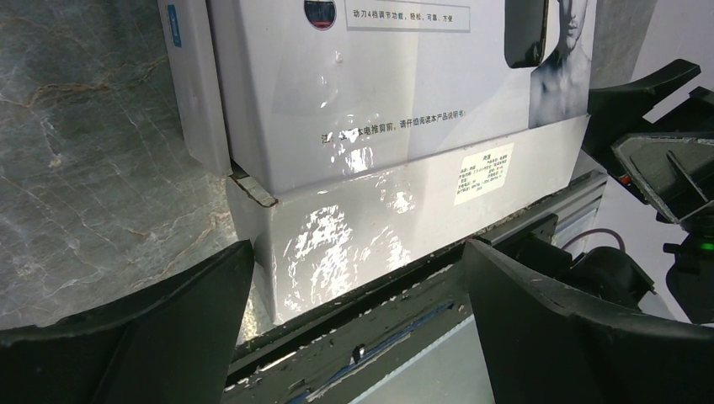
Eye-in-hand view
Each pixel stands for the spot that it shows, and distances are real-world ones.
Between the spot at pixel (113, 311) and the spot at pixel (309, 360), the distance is 27.8 centimeters.
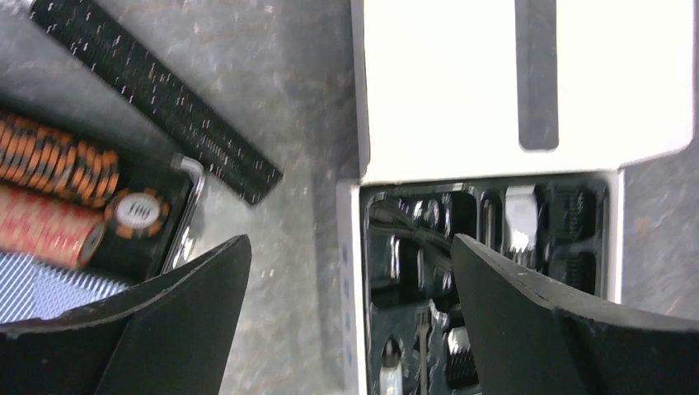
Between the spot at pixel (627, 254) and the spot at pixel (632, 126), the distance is 18.2 centimeters.
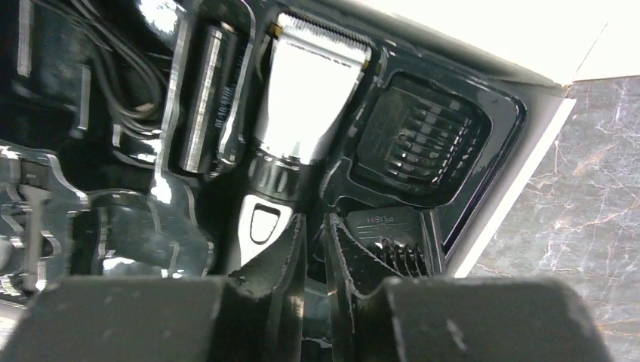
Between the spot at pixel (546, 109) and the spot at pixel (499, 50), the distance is 3.4 centimeters.
